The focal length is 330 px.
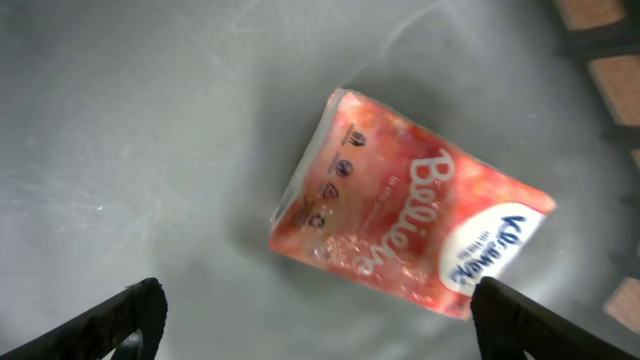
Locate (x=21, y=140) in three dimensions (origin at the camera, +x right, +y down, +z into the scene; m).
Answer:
(-0.100, -0.013, 0.107)

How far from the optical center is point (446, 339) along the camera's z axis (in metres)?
0.161

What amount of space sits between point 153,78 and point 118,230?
5.9 centimetres

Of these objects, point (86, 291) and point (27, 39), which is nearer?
point (27, 39)

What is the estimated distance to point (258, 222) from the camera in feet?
0.420

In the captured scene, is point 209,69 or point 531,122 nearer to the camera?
point 209,69

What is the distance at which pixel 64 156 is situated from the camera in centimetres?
11.1

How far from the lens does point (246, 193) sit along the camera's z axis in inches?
4.82

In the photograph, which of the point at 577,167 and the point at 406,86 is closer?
the point at 406,86

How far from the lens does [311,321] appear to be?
0.143 meters

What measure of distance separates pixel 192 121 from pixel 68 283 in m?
0.084

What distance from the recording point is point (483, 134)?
0.422 ft

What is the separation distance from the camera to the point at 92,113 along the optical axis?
0.108 m

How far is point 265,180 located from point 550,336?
0.306 feet

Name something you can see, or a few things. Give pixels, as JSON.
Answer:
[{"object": "pink packet", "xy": [410, 225]}]

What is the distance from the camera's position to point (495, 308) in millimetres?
83

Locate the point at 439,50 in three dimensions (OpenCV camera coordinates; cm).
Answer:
(4.2, -4.6, 11.4)

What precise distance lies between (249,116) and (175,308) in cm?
8.8
